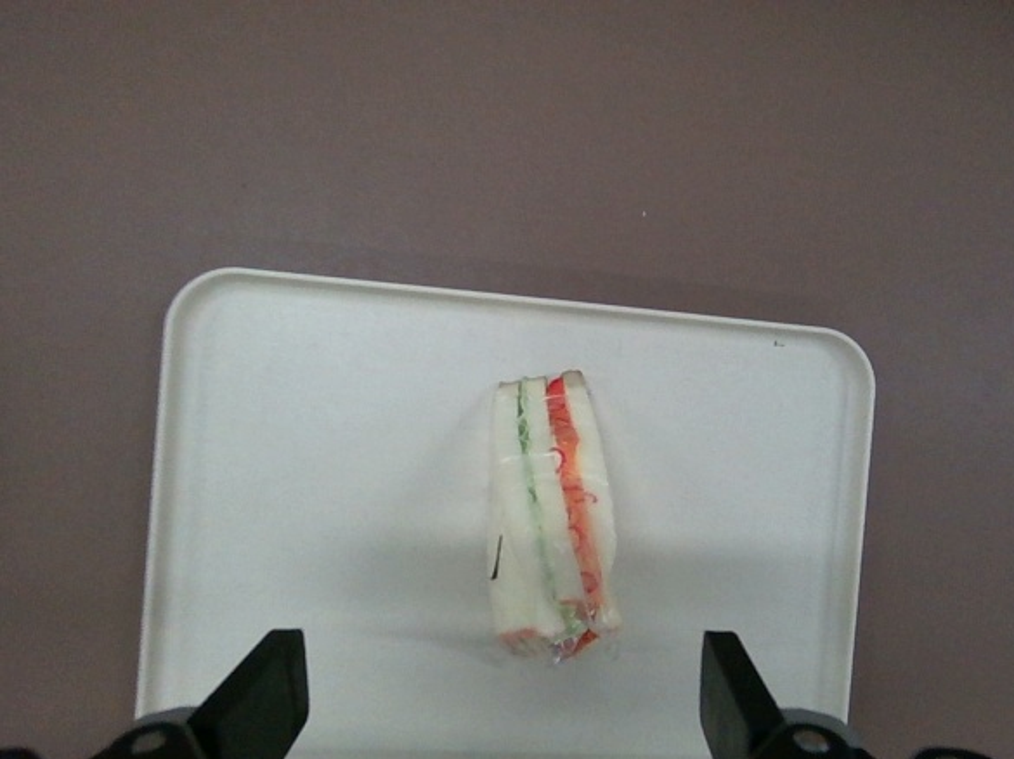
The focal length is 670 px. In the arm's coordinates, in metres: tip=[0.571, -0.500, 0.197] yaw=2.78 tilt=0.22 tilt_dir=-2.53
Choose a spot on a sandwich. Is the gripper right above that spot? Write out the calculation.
Sandwich: pixel (552, 520)
Where the gripper would land: (490, 538)
Error right in the picture ≈ 0.026 m
Error up in the picture ≈ 0.012 m
Picture right, in the arm's axes = (cos(yaw), sin(yaw)) = (cos(2.78), sin(2.78)) = (-0.935, 0.354)
Picture up, in the arm's axes = (-sin(yaw), cos(yaw)) = (-0.354, -0.935)
Move = error right · picture right + error up · picture up = 0.026 · (-0.935, 0.354) + 0.012 · (-0.354, -0.935) = (-0.029, -0.002) m
New position = tip + move = (0.571, -0.500) + (-0.029, -0.002) = (0.542, -0.502) m
Length of the move = √((-0.029)² + (-0.002)²) = 0.029 m
Lined up (within 0.02 m)? 0.029 ≥ 0.02, so no
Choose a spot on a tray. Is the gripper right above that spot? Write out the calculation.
Tray: pixel (311, 451)
Where the gripper would land: (490, 538)
Error right in the picture ≈ -0.091 m
Error up in the picture ≈ 0.043 m
Picture right, in the arm's axes = (cos(yaw), sin(yaw)) = (cos(2.78), sin(2.78)) = (-0.935, 0.354)
Picture up, in the arm's axes = (-sin(yaw), cos(yaw)) = (-0.354, -0.935)
Move = error right · picture right + error up · picture up = -0.091 · (-0.935, 0.354) + 0.043 · (-0.354, -0.935) = (0.070, -0.072) m
New position = tip + move = (0.571, -0.500) + (0.070, -0.072) = (0.641, -0.572) m
Length of the move = √(0.070² + (-0.072)²) = 0.100 m
Lined up (within 0.02 m)? 0.100 ≥ 0.02, so no
